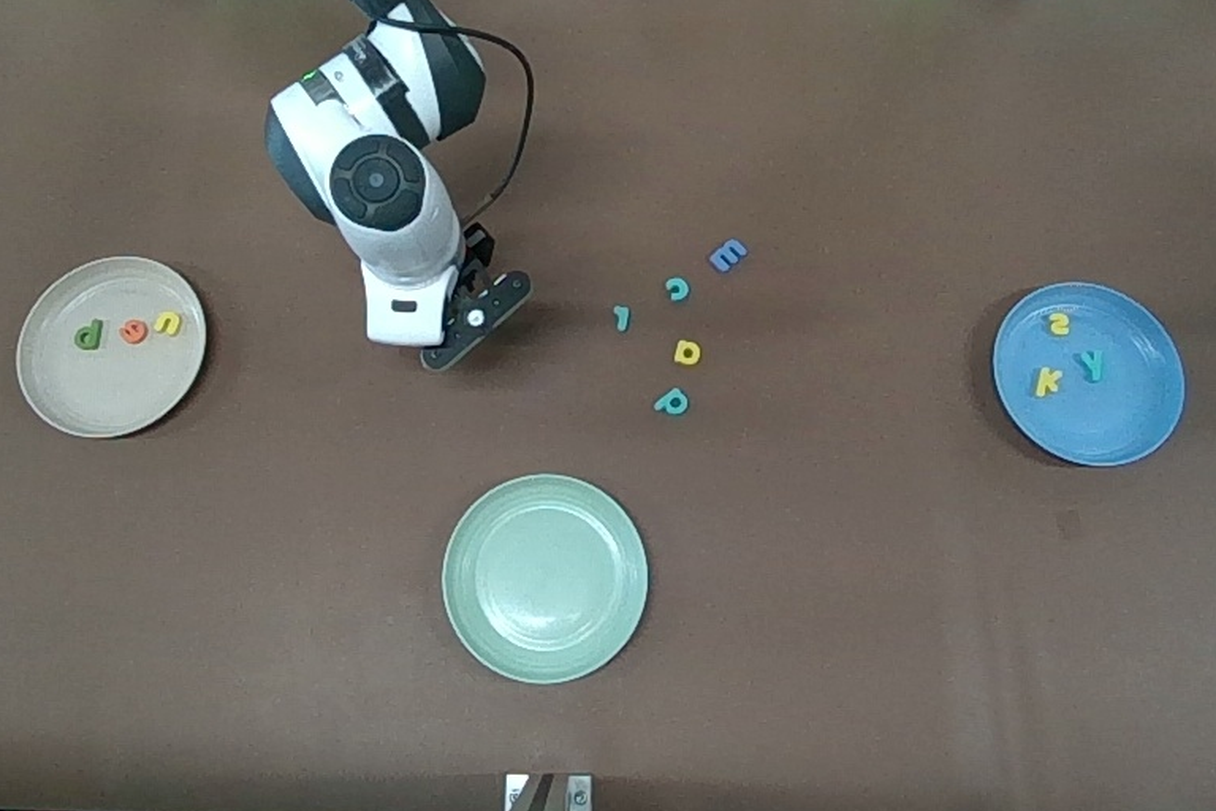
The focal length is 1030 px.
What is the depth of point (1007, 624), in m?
1.008
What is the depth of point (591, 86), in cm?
121.4
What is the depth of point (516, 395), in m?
1.094
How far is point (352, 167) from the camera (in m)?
0.739
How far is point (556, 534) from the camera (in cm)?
104.1
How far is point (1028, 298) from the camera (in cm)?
111.5
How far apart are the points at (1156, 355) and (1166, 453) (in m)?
0.105
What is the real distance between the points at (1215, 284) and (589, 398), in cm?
69.9
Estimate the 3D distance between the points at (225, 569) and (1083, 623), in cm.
85.2
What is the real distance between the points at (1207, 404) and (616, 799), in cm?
73.4
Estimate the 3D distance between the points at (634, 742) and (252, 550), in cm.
42.1
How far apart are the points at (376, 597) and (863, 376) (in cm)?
55.5
